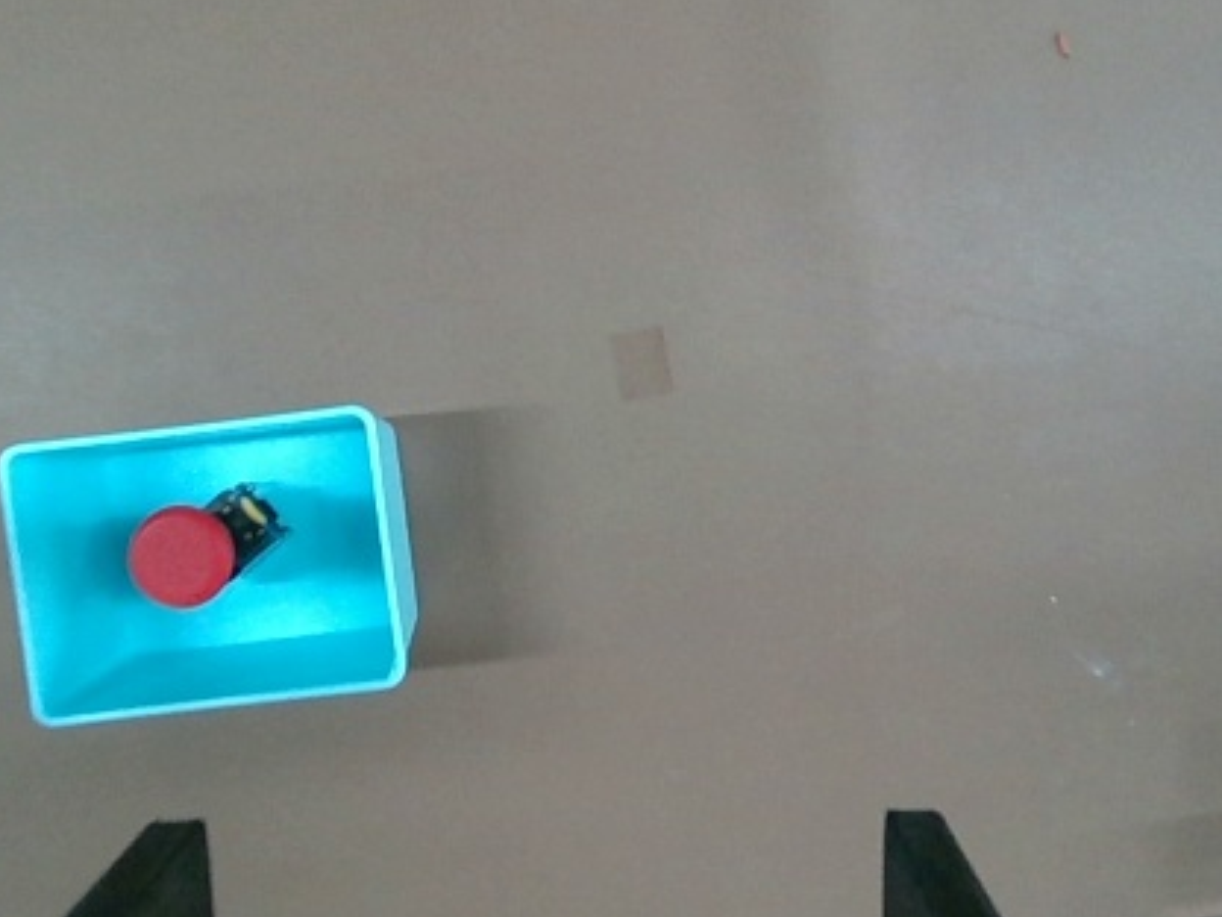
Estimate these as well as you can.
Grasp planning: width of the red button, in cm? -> 3.7 cm
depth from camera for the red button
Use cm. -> 42.0 cm
